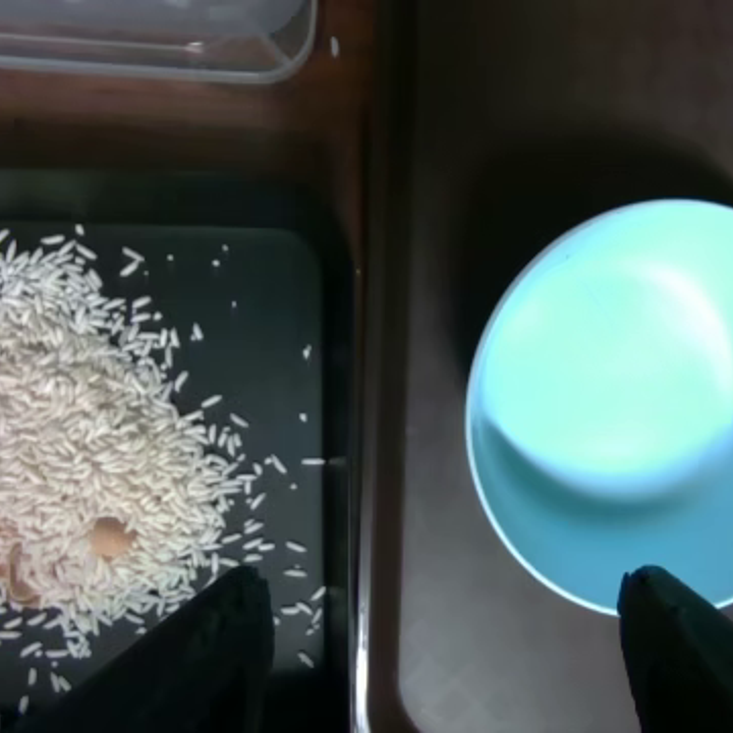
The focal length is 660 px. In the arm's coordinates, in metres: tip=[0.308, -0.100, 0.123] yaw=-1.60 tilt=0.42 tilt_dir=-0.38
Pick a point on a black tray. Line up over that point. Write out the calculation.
Black tray: pixel (267, 304)
Going straight down, the gripper lands at: (381, 445)
Error right in the picture ~ -0.036 m
Error up in the picture ~ 0.047 m
Picture right, in the arm's axes = (cos(yaw), sin(yaw)) = (cos(-1.60), sin(-1.60)) = (-0.029, -1.000)
Picture up, in the arm's axes = (-sin(yaw), cos(yaw)) = (1.000, -0.029)
Move = error right * picture right + error up * picture up = -0.036 * (-0.029, -1.000) + 0.047 * (1.000, -0.029) = (0.048, 0.035) m
Target = tip + move = (0.308, -0.100) + (0.048, 0.035) = (0.356, -0.065) m
Distance to move = sqrt(0.048**2 + 0.035**2) = 0.059 m
Already lined up (within 0.02 m)? 0.059 >= 0.02, so no
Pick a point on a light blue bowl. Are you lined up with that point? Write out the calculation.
Light blue bowl: pixel (666, 396)
Going straight down, the gripper lands at: (381, 445)
Error right in the picture ~ 0.100 m
Error up in the picture ~ 0.017 m
Picture right, in the arm's axes = (cos(yaw), sin(yaw)) = (cos(-1.60), sin(-1.60)) = (-0.029, -1.000)
Picture up, in the arm's axes = (-sin(yaw), cos(yaw)) = (1.000, -0.029)
Move = error right * picture right + error up * picture up = 0.100 * (-0.029, -1.000) + 0.017 * (1.000, -0.029) = (0.014, -0.100) m
Target = tip + move = (0.308, -0.100) + (0.014, -0.100) = (0.322, -0.200) m
Distance to move = sqrt(0.014**2 + (-0.100)**2) = 0.101 m
Lined up (within 0.02 m)? 0.101 >= 0.02, so no
